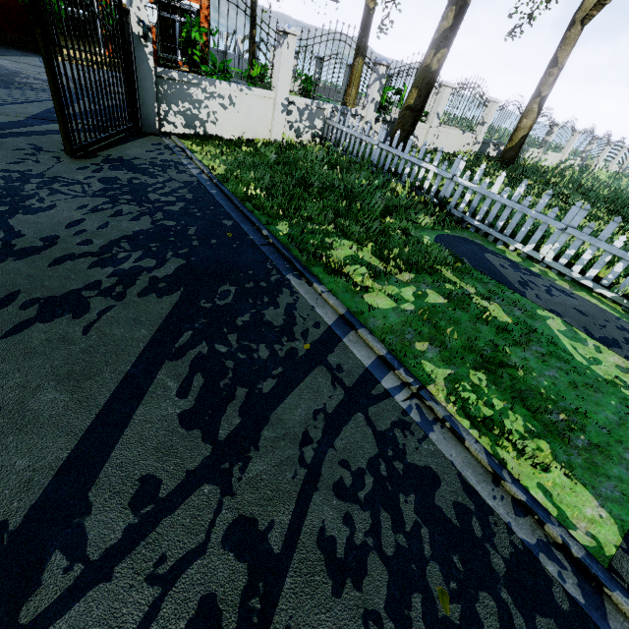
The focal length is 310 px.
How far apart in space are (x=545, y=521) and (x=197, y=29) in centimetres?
2172

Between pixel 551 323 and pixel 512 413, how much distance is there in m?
1.98

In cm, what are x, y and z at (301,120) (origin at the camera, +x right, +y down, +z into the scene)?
(-39, -565, 916)

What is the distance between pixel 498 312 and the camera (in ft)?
13.3

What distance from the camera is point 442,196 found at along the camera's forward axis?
696cm

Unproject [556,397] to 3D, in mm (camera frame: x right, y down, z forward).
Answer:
(2335, 800, 3031)

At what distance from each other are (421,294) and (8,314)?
4.10 metres

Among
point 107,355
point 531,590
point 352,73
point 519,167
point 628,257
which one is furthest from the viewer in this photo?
point 352,73

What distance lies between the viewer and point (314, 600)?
1534mm

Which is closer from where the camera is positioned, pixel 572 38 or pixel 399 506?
pixel 399 506

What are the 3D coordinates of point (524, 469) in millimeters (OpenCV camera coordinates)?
(1600, 1180, 2398)

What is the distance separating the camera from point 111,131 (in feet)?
20.0

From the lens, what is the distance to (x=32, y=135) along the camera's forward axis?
5.51 metres

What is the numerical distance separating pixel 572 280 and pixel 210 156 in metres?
7.51

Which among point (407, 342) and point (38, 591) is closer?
point (38, 591)

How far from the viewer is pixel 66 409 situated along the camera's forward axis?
1982 millimetres

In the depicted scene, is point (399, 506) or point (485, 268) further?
point (485, 268)

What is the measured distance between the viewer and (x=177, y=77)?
7023mm

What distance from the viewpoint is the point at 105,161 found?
5.30 meters

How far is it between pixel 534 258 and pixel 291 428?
5.99 metres

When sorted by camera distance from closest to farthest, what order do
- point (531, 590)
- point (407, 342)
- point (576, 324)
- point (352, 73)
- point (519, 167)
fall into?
point (531, 590), point (407, 342), point (576, 324), point (519, 167), point (352, 73)

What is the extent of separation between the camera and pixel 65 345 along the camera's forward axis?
2.34 metres

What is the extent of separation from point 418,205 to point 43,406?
6873 millimetres
